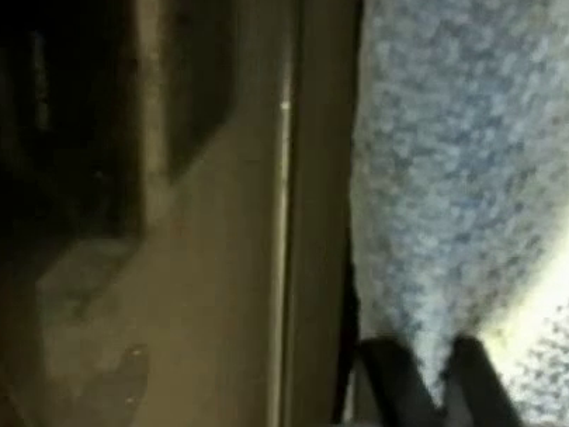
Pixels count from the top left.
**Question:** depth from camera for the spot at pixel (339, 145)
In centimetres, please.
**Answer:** It's roughly 23 cm from the lens.

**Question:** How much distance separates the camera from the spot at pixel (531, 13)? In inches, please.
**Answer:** Somewhere near 6 in.

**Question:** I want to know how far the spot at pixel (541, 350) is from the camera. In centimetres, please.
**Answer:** The camera is 18 cm from the spot at pixel (541, 350).

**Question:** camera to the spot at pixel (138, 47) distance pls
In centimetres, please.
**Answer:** I'd estimate 23 cm.

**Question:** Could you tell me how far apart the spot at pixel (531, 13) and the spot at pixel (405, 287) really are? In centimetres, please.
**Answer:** Around 5 cm, point to point.

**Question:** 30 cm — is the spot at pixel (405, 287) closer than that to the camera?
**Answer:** Yes.

